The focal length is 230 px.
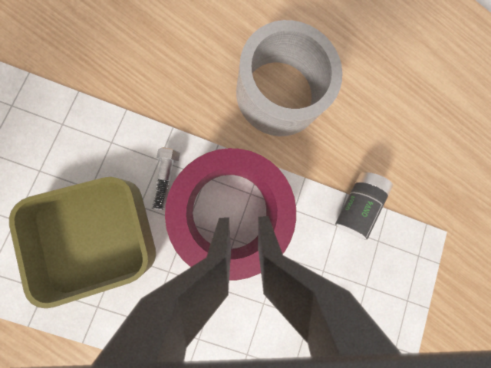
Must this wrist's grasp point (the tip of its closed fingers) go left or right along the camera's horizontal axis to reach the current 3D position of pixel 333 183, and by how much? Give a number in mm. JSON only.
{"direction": "right", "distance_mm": 98}

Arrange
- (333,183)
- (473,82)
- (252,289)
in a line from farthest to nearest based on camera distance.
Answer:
(473,82) → (333,183) → (252,289)

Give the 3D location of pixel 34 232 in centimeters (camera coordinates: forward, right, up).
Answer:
(20.9, -19.2, -4.4)

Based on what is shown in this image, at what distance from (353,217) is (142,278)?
21.3 centimetres

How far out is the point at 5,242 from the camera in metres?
0.213

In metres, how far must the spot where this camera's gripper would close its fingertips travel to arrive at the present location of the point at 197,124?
0.176

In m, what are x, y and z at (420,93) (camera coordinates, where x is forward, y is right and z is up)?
(0.278, 0.213, 0.110)

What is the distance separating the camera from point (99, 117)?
0.233 m

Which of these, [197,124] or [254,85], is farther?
[197,124]

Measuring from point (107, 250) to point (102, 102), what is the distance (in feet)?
0.489

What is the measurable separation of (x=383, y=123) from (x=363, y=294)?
0.633 feet

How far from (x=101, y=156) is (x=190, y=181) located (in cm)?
10.9

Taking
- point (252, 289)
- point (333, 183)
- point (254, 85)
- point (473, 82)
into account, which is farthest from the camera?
point (473, 82)

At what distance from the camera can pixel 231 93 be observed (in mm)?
252

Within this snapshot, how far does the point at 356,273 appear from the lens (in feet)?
0.808

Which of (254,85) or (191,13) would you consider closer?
(254,85)

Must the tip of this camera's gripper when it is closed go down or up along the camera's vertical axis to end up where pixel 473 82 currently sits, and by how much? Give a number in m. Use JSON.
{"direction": "up", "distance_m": 0.149}

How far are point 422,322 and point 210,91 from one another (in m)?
0.341

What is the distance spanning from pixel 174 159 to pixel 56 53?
6.58 inches

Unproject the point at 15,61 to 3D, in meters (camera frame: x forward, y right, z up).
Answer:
(0.231, -0.231, 0.123)

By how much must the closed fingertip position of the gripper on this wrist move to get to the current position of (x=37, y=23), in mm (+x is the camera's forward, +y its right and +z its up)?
(137, -214, 188)

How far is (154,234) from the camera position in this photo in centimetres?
22.8

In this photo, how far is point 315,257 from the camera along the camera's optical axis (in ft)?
0.798

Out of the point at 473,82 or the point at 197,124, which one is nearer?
the point at 197,124

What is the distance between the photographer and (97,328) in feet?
0.703

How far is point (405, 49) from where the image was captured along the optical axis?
0.925 ft

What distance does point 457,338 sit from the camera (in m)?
0.253
